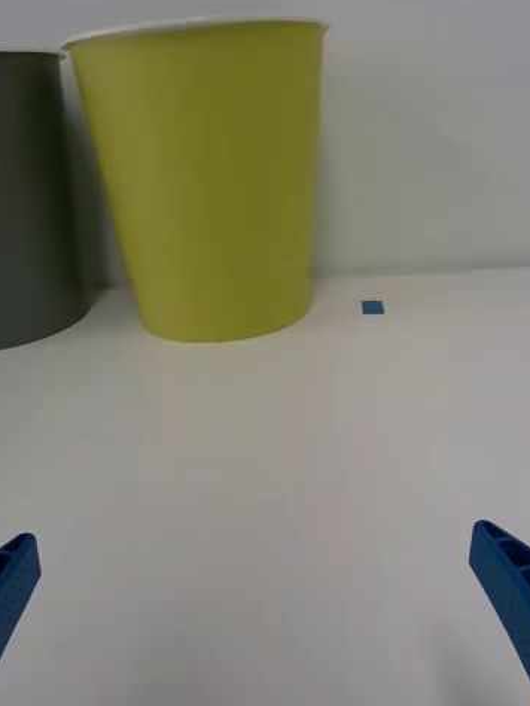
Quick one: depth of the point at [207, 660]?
206 mm
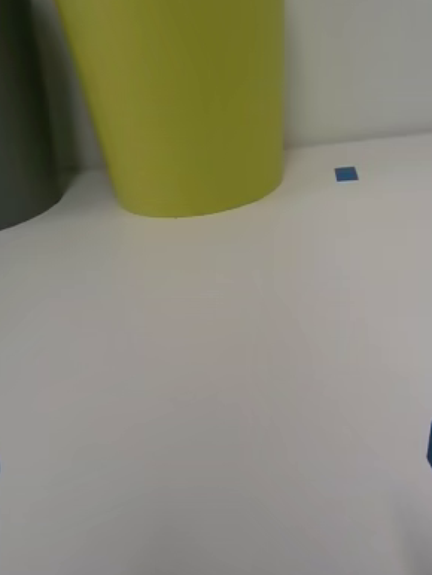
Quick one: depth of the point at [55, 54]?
585 mm
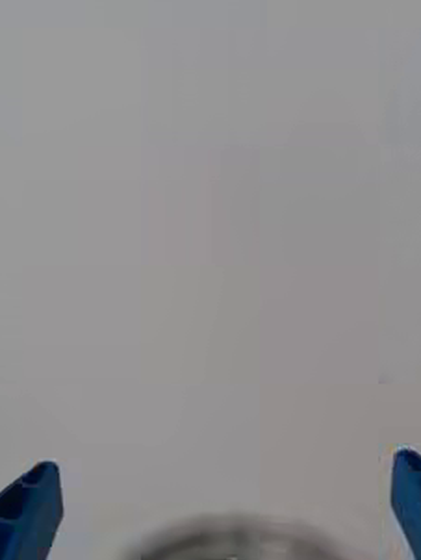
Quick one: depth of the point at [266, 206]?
246 mm
